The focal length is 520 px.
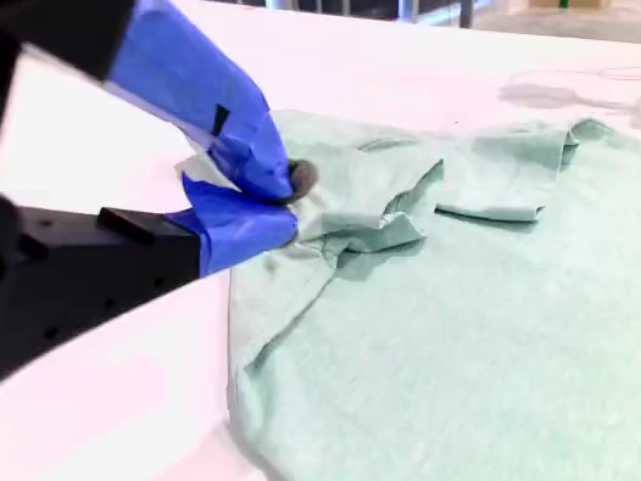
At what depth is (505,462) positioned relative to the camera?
9.6 centimetres

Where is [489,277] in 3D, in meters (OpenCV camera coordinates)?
(0.044, 0.011, 0.136)

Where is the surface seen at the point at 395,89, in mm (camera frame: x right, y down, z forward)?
(39, -87, 270)

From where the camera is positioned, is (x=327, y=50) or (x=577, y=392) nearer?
(x=577, y=392)

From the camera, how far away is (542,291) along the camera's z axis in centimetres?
13.0

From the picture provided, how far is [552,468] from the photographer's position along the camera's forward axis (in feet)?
0.310

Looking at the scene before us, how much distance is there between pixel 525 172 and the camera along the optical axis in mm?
174

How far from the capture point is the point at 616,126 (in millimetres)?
209

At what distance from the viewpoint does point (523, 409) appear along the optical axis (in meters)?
0.104

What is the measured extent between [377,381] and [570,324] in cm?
4.8

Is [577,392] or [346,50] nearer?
[577,392]

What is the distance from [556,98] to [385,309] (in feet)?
0.561

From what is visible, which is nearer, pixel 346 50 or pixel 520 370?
pixel 520 370

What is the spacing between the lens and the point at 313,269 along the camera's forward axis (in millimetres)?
140

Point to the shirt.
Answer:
(480,339)

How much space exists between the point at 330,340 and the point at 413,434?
0.030 meters

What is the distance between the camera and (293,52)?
1.108ft

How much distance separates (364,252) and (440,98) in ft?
0.465
